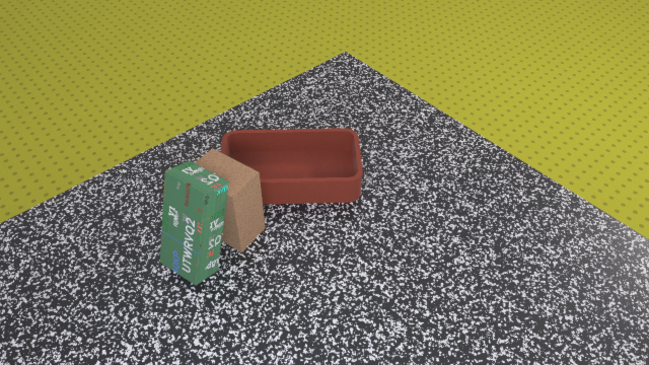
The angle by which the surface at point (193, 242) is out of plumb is 19 degrees.
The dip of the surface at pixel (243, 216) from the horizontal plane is 90 degrees.
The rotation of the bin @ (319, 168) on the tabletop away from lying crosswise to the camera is 2 degrees.
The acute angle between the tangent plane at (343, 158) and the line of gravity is 90 degrees.
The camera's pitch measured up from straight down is 43 degrees.
